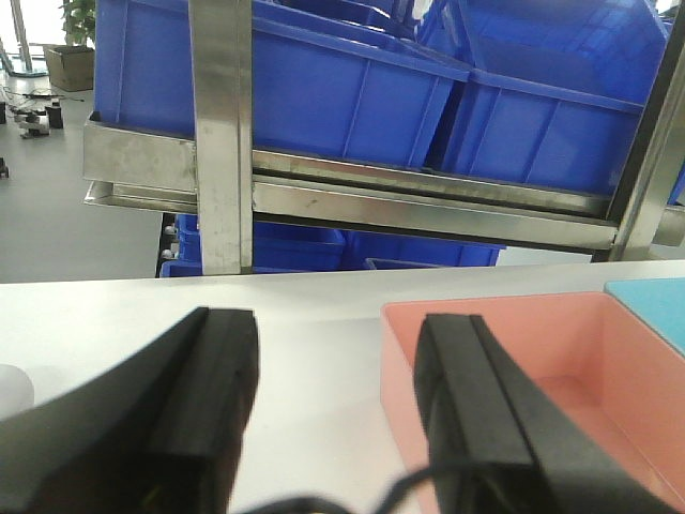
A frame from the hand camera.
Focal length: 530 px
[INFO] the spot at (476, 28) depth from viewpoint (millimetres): 1000
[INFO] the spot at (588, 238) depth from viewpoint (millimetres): 812
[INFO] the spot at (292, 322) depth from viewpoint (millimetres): 591
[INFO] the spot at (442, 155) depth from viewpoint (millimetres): 796
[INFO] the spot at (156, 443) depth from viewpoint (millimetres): 75
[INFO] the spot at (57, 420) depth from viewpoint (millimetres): 70
